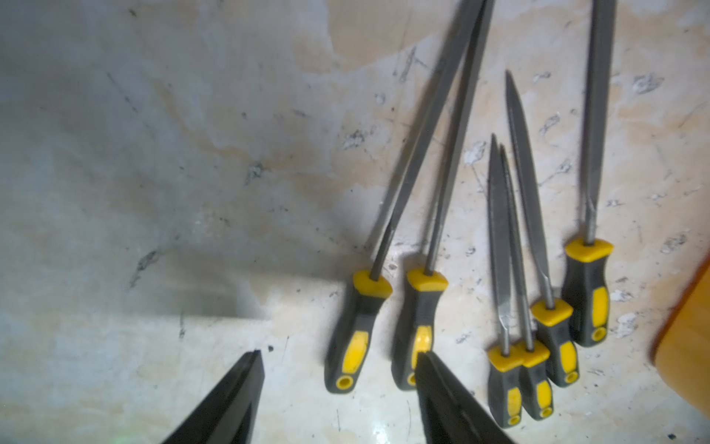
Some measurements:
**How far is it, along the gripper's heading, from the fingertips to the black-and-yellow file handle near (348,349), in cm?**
Roughly 1.2 cm

